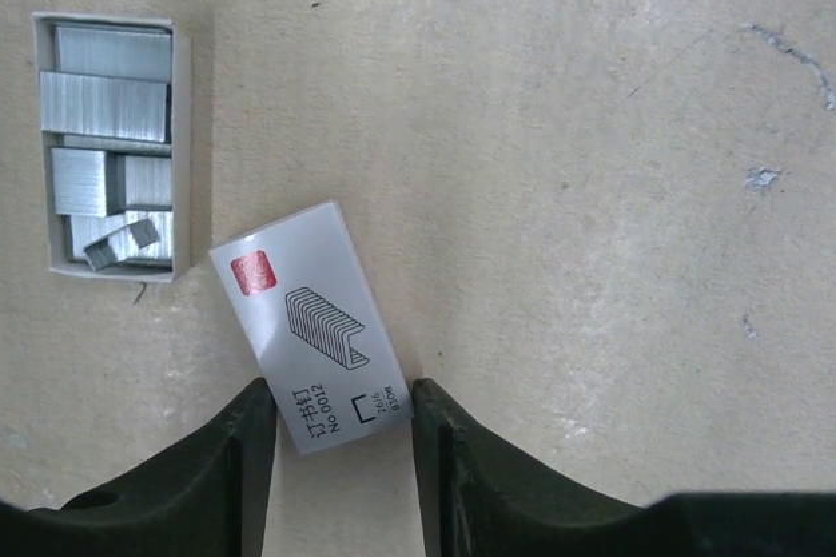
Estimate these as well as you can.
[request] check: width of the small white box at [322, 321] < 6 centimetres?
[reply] yes
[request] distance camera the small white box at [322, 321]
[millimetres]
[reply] 130 millimetres
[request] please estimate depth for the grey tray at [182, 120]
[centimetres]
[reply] 13.0 centimetres
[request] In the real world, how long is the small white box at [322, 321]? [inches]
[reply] 2.1 inches
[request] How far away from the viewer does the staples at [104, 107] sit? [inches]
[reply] 4.8 inches
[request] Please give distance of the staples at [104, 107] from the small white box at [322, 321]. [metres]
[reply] 0.065 metres
